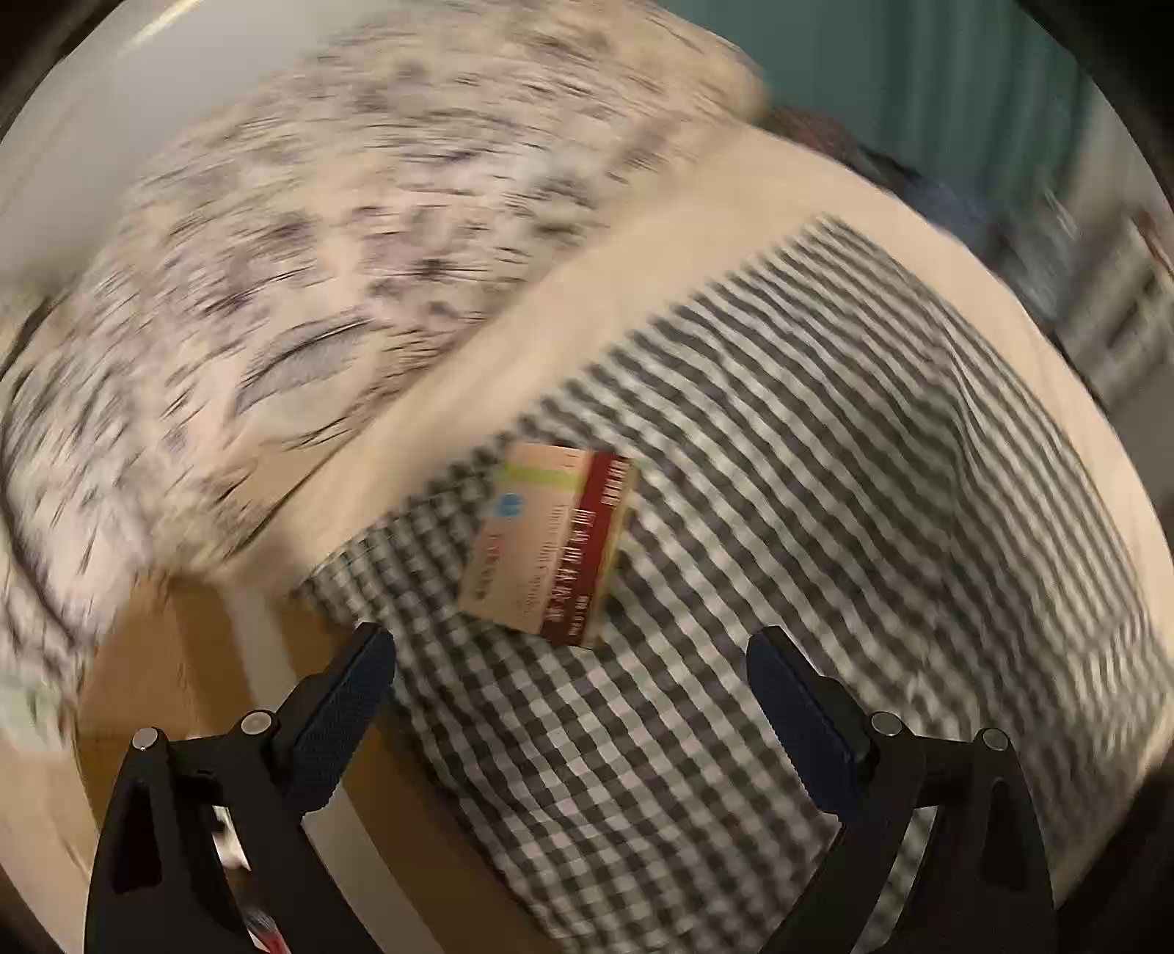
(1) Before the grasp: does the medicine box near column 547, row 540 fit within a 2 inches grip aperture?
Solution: no
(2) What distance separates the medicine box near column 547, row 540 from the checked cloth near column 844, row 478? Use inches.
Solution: 7.1 inches
